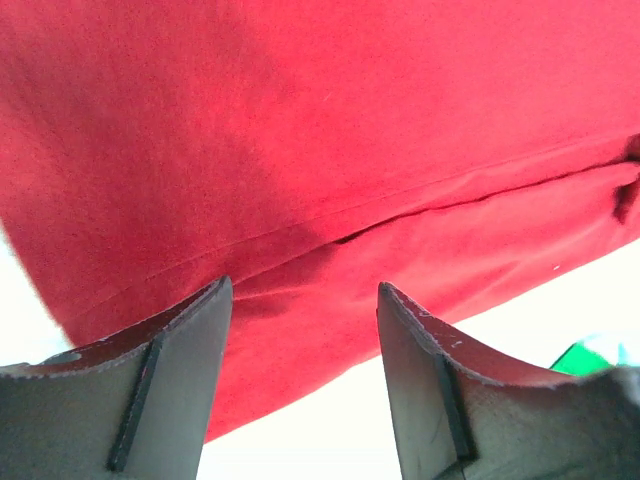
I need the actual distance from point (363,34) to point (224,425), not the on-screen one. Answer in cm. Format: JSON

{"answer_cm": 21.3}

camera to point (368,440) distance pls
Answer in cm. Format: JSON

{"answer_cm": 35.0}

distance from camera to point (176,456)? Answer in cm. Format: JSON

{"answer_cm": 9.6}

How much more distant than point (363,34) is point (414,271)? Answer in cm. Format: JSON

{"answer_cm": 8.5}

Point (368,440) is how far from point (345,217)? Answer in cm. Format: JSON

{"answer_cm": 24.6}

